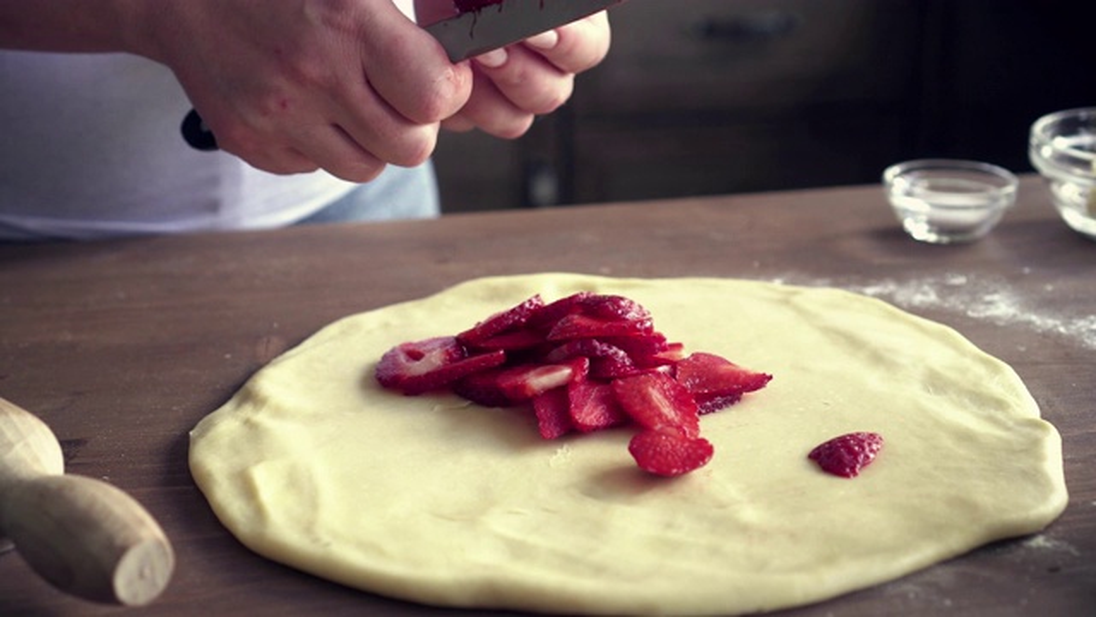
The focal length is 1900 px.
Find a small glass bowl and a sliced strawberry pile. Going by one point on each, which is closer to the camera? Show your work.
Small glass bowl: pixel (949, 197), depth ~ 82.2 cm
Sliced strawberry pile: pixel (583, 374), depth ~ 64.9 cm
Compare the depths: 64.9 < 82.2
Closer: sliced strawberry pile
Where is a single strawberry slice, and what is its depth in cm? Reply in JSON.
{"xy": [430, 364], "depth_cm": 67.6}
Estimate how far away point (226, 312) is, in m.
0.763
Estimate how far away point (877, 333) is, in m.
0.712
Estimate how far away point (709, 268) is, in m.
0.796
